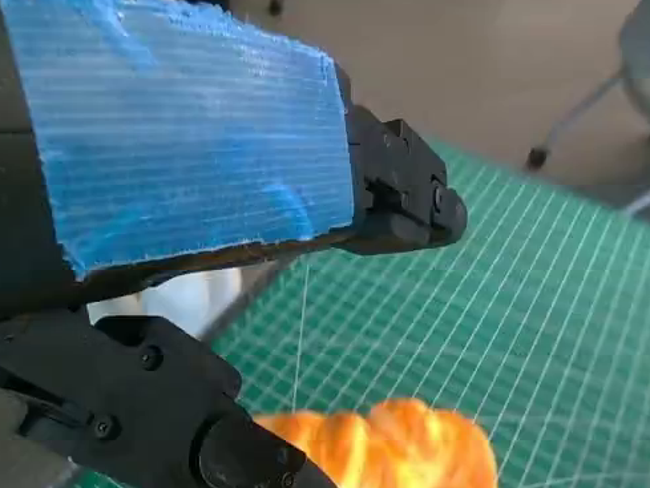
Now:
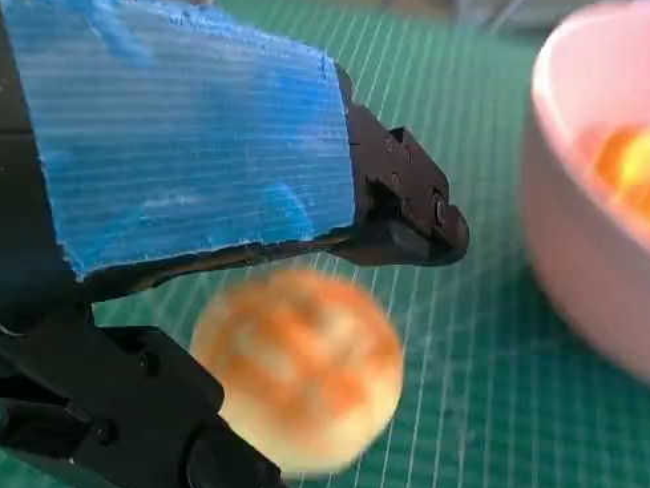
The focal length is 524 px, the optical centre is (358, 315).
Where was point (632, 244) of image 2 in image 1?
out of view
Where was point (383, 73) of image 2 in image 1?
[571, 286]
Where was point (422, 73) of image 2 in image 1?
[622, 293]
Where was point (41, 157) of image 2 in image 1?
on the gripper
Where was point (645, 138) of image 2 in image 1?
out of view
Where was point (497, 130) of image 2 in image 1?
out of view
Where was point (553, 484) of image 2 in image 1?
out of view
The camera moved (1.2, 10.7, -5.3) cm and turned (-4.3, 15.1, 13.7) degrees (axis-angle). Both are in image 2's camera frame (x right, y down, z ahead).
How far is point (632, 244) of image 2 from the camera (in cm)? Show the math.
Match in image 1: out of view, so can't triangulate
Depth by eye ~ 14.4 cm
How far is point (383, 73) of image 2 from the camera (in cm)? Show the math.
Match in image 1: (571, 286)
Lens distortion: small
Without the rotation = (571, 286) rotated by (4.3, -15.1, -13.7) degrees = (408, 218)
Shift in y = 218 - 73 = 145 px
Pixels from centre = 218 - 315 = -97 px
Depth = (focal length * move down - pixels from centre * move ahead) / shift = (524 * 10.7 - (-97) * (-5.3)) / 145 = (5606.8 - 514.1) / 145 = 5092.7 / 145 = 35.1 cm
